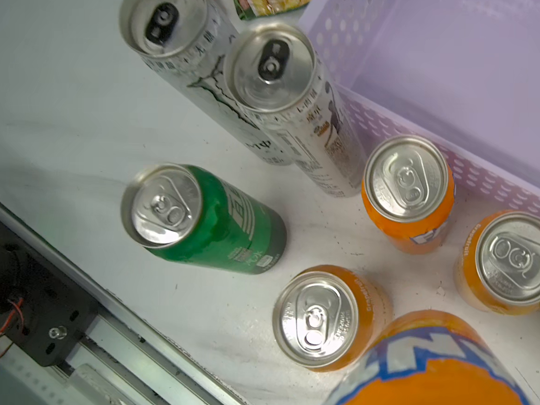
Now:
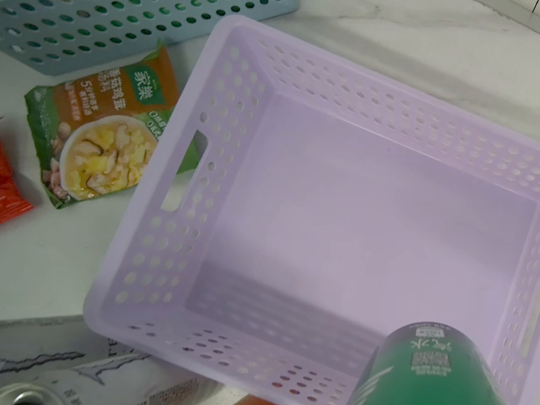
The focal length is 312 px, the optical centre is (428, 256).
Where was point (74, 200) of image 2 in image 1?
[253, 15]
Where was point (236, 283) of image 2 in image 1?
[385, 97]
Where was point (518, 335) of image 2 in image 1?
out of view
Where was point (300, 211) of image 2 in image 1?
[450, 39]
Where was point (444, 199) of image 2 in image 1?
out of view
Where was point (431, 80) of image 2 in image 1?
out of view
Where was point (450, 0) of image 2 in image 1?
out of view
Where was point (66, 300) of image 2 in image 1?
hidden
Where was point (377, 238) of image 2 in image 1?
[522, 70]
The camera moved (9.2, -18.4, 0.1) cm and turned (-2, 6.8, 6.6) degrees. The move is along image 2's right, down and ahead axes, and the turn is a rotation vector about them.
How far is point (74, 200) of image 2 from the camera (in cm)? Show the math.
Same point in image 1: (253, 15)
Lens distortion: small, but non-square pixels can throw off triangulation
Depth: about 30.9 cm
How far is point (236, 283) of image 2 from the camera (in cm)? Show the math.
Same point in image 1: (385, 97)
Lens distortion: small, but non-square pixels can throw off triangulation
Depth: about 31.4 cm
